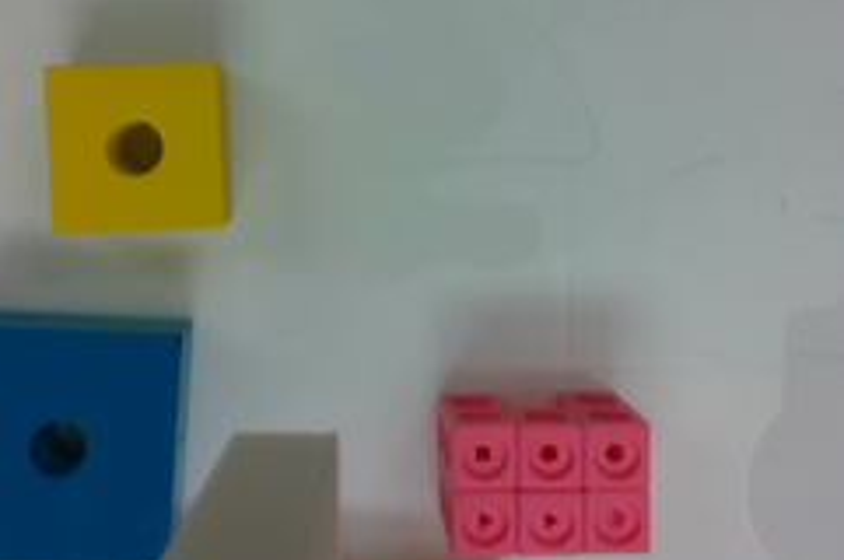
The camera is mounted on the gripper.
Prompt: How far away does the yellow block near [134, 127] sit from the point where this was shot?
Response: about 330 millimeters

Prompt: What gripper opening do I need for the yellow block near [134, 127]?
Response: about 51 millimeters

